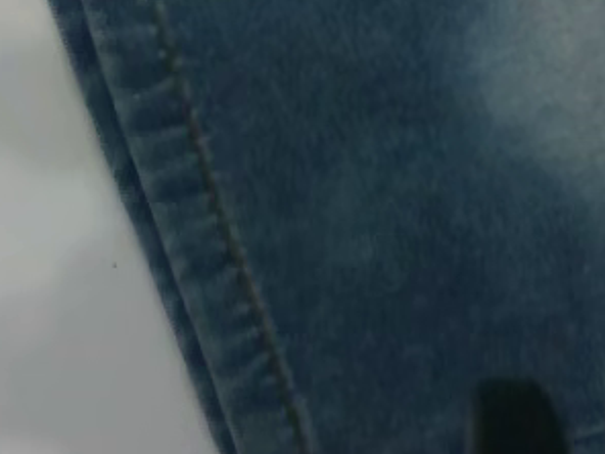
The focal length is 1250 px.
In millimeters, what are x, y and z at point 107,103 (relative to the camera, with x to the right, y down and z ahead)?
(-46, -29, 297)

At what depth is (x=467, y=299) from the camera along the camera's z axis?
292mm

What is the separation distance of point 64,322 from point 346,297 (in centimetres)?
6.9

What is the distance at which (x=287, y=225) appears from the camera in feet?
0.969

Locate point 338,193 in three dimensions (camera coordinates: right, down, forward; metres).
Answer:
(0.008, -0.008, 0.294)

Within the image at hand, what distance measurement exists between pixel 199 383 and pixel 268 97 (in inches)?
2.78

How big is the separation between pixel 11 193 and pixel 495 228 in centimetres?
11.6

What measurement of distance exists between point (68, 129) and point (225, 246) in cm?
4.8

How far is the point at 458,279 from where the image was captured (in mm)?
292

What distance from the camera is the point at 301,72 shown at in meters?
0.291

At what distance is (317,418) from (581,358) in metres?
0.063

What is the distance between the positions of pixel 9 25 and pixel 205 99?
53 mm

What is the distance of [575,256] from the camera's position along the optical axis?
29.1 centimetres

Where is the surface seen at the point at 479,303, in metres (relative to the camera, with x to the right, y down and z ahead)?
(0.041, 0.018, 0.292)

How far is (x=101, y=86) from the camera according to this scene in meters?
0.296

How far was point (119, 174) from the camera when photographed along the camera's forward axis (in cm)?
29.9

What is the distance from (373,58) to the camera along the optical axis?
0.291 m

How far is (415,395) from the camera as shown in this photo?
11.55 inches
